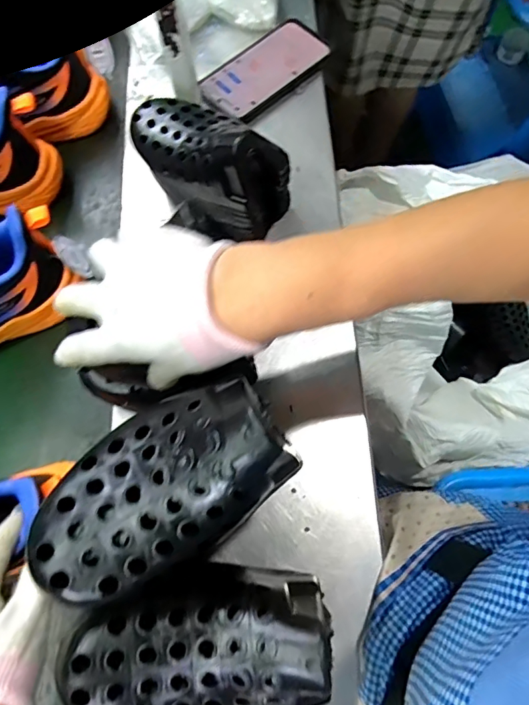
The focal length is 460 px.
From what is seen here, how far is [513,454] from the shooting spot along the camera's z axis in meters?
0.647

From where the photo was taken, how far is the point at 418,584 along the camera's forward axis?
0.363 m

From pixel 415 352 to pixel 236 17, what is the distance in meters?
0.492

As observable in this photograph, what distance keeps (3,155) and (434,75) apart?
0.922 m

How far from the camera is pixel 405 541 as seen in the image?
0.401 m

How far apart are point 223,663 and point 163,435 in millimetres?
119

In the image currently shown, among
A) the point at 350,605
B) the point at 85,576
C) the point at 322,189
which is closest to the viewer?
the point at 85,576

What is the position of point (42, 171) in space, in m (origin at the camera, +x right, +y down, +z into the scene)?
(-0.249, -0.203, 0.518)

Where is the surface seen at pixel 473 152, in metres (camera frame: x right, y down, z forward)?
(0.577, -0.553, 1.277)

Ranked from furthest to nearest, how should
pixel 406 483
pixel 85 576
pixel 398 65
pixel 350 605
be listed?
pixel 398 65 > pixel 406 483 > pixel 350 605 > pixel 85 576

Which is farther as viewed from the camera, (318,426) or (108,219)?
(108,219)

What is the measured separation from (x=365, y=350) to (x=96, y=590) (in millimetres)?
470

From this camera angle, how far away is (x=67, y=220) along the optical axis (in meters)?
0.546

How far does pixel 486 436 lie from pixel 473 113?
101.6cm

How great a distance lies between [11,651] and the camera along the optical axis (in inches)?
9.97

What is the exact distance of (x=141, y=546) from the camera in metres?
0.227

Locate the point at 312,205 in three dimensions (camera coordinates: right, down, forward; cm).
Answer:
(5.3, -16.2, 50.9)

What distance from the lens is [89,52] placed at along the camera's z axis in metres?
0.529

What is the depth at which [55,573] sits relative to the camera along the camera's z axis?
0.223 m

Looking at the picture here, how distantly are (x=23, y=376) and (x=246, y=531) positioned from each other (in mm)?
268

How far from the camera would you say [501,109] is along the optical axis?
1177 mm

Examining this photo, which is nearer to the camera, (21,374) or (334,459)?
(334,459)

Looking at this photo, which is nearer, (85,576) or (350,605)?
(85,576)
